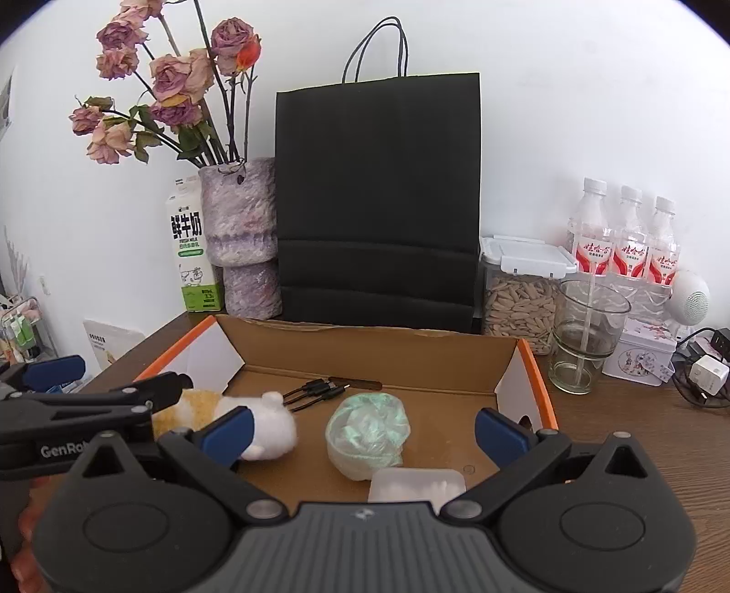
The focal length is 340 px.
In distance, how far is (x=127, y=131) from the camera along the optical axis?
0.321 metres

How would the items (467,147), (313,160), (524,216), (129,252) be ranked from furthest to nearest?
(129,252)
(524,216)
(313,160)
(467,147)

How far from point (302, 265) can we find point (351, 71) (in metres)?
0.299

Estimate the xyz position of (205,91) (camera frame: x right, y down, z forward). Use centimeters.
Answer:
(-19.1, -28.4, 29.7)

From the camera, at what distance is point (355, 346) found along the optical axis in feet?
1.106

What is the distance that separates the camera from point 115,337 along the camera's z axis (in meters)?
0.872

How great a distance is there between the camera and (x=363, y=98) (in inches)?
12.65

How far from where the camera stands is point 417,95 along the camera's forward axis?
0.297 metres

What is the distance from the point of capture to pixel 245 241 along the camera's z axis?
1.426ft

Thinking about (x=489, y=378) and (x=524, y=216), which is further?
(x=524, y=216)

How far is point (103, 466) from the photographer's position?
63 mm

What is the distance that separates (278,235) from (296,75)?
269 millimetres

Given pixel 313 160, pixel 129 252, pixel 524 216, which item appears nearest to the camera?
pixel 313 160

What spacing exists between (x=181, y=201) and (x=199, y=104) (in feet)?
0.635

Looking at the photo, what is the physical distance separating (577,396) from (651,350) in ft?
0.404

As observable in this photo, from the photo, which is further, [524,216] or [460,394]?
[524,216]

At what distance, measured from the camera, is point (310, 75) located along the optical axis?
403 millimetres

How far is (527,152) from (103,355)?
134.9 cm

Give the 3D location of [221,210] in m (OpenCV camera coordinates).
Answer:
(-0.195, -0.161, 0.409)

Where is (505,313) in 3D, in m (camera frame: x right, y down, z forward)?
(0.165, -0.020, 0.380)

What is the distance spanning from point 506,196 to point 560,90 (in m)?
0.185

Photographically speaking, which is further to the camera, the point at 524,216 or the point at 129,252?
the point at 129,252

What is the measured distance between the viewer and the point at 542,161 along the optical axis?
37.5 centimetres
